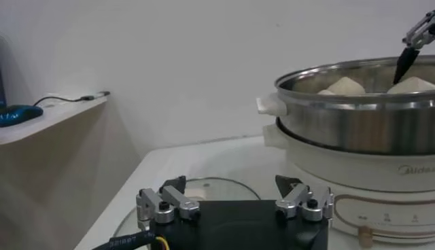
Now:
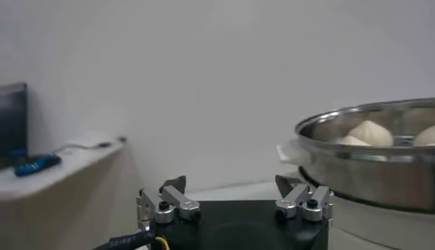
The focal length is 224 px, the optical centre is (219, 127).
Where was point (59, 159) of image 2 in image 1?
[41, 111]
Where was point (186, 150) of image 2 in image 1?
[171, 105]
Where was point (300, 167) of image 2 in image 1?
[278, 118]
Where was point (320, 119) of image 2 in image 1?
[300, 75]
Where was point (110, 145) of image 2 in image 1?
[93, 98]
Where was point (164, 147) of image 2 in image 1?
[149, 101]
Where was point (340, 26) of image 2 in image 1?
out of view
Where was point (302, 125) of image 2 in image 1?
[282, 80]
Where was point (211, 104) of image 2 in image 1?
[196, 58]
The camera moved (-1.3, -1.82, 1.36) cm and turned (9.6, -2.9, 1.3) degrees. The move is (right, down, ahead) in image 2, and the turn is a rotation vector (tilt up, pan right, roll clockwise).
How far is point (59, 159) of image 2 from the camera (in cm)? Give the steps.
In image 1: (41, 111)
Lens distortion: small
With the camera's turn undone = (41, 111) rotated by (-9.6, 2.9, -1.3) degrees = (58, 152)
Parallax in y = 152 − 159 = -7 px, too small to triangulate
Estimated depth ≈ 55.5 cm
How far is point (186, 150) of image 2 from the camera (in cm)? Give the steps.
In image 1: (171, 105)
Lens distortion: small
With the camera's turn undone = (171, 105) rotated by (-9.6, 2.9, -1.3) degrees = (183, 144)
Parallax in y = 144 − 150 = -6 px, too small to triangulate
Estimated depth ≈ 71.6 cm
